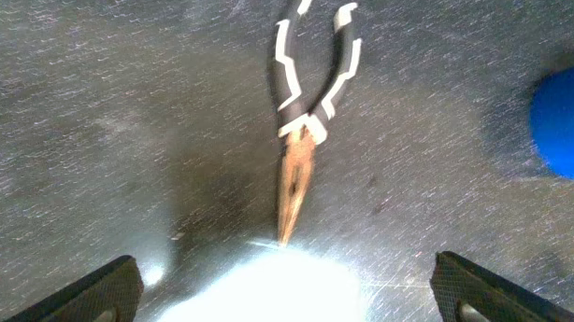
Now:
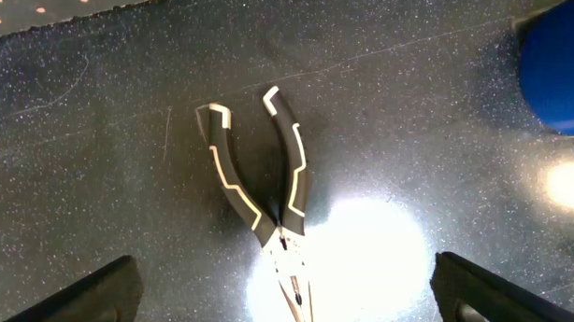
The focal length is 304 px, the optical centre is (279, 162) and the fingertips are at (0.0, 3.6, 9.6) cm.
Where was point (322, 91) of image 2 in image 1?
[381, 36]
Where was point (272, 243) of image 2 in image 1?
[291, 127]
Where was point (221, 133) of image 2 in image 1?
[293, 15]
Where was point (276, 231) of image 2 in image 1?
[302, 117]
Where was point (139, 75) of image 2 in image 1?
out of view
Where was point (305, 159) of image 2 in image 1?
[355, 70]
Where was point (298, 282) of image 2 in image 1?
[299, 173]
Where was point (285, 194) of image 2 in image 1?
[325, 92]
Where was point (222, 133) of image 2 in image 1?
[295, 16]
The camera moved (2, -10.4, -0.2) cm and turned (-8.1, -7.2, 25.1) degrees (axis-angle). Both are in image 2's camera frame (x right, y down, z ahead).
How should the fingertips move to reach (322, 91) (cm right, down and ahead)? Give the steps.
Match in image 1: (381, 36)
Lens distortion: small
With the camera's turn undone = (381, 36) rotated by (8.1, 7.2, -25.1) degrees = (352, -69)
Parallax in y = -69 - 91 = -160 px
Pixels from centre = -69 - 162 = -231 px
Depth = (focal length * move down - pixels from centre * move ahead) / parallax = (304 * (-10.4) - (-231) * (-0.2)) / (-160) = (-3161.6 - 46.2) / (-160) = -3207.8 / (-160) = 20.0 cm
Right of the camera = (x - centre x) * depth / focal length = (322 - 279) * 20.0 / 304 = 2.8 cm
Down from the camera = (y - centre y) * depth / focal length = (91 - 162) * 20.0 / 304 = -4.7 cm
From the fingertips = (right, down, depth) - fingertips = (2.8, -4.7, 20.0) - (0.0, 3.6, 9.6) = (2.8, -8.3, 10.4) cm
If I closed now, would that point be between the fingertips? no
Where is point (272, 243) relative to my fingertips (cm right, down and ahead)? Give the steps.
Match in image 1: (291, 127)
Lens distortion: small
With the camera's turn undone = (291, 127) rotated by (8.1, 7.2, -25.1) degrees = (303, 73)
Parallax in y = 73 - 243 = -170 px
Pixels from centre = 73 - 162 = -89 px
Depth = (focal length * move down - pixels from centre * move ahead) / parallax = (304 * (-10.4) - (-89) * (-0.2)) / (-170) = (-3161.6 - 17.8) / (-170) = -3179.4 / (-170) = 18.7 cm
Right of the camera = (x - centre x) * depth / focal length = (272 - 279) * 18.7 / 304 = -0.4 cm
Down from the camera = (y - centre y) * depth / focal length = (243 - 162) * 18.7 / 304 = 5.0 cm
From the fingertips = (right, down, depth) - fingertips = (-0.4, 5.0, 18.7) - (0.0, 3.6, 9.6) = (-0.4, 1.4, 9.1) cm
If I closed now, would that point be between the fingertips? no
